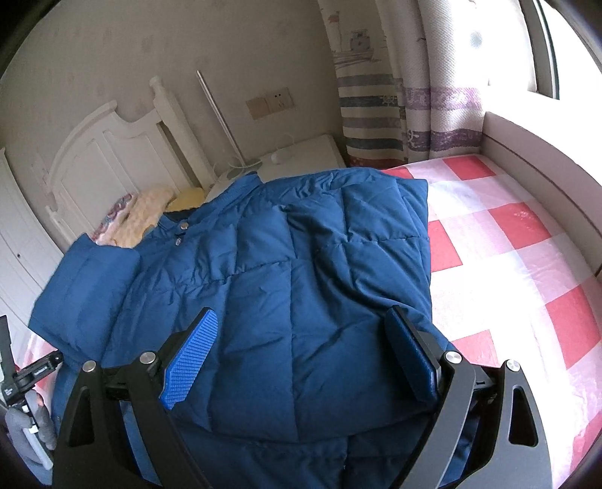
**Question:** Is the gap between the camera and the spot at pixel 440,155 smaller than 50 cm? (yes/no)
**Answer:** Yes

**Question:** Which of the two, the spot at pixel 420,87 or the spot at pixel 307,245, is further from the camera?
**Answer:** The spot at pixel 420,87

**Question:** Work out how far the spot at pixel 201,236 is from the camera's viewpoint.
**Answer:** 23.8 cm

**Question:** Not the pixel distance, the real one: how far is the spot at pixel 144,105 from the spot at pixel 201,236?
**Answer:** 95.0 cm

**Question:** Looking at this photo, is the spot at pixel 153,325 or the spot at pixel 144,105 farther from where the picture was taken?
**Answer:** The spot at pixel 144,105

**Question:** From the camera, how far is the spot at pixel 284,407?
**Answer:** 9.6 cm

